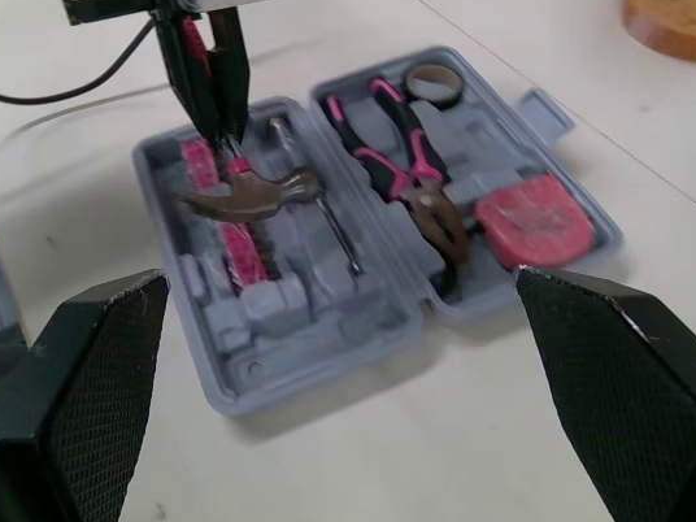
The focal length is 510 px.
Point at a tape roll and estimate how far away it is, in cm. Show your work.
Pixel: (434, 96)
Edge pixels: (408, 73), (459, 94)
Size in pixels = sqrt((459 - 408)^2 + (94 - 73)^2) = 55 px
True size: about 4.1 cm
Depth = focal length * true size / size in pixels = 510 * 4.1 / 55 = 38.0 cm
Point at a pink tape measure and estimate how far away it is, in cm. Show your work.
Pixel: (535, 223)
Edge pixels: (491, 247), (578, 204)
Size in pixels = sqrt((578 - 491)^2 + (247 - 204)^2) = 97 px
True size: about 5.8 cm
Depth = focal length * true size / size in pixels = 510 * 5.8 / 97 = 30.5 cm
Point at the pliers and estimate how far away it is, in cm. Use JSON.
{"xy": [421, 198], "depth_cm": 31.2}
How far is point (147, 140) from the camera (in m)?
0.348
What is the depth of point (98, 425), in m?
0.067
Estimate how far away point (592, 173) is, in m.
0.330
